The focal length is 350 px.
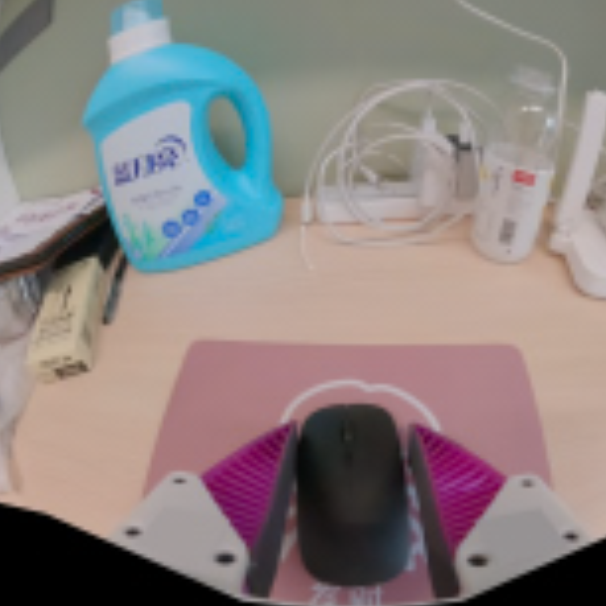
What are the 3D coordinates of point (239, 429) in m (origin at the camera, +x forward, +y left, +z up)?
(0.217, 0.044, -0.083)

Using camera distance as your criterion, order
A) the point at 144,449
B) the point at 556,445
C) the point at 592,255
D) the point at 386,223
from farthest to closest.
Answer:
the point at 386,223 > the point at 592,255 > the point at 144,449 > the point at 556,445

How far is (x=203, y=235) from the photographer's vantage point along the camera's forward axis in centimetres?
33.0

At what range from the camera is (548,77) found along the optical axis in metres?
0.177

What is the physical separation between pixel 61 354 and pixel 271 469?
0.803ft

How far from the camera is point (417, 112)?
32.3cm

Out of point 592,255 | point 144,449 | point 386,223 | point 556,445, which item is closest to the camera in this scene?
point 556,445

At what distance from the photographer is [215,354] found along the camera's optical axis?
0.871 ft

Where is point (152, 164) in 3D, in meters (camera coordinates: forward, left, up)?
(0.269, 0.137, 0.120)

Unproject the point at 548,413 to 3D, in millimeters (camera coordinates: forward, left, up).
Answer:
(185, -165, -78)

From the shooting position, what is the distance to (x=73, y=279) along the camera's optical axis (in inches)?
12.59

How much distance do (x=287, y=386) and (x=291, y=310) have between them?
0.238ft

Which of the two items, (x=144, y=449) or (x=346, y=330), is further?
(x=346, y=330)

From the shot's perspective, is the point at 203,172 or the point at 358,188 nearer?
the point at 203,172

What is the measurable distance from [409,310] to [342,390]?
90 mm

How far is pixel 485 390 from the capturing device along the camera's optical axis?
8.23 inches

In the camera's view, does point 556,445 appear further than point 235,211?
No

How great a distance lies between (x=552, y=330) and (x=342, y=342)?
17.6 centimetres

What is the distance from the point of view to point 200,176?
29.0cm

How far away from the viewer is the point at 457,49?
263 millimetres

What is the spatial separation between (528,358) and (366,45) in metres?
0.333

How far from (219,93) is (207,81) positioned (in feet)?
0.063

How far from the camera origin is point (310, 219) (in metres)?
0.372
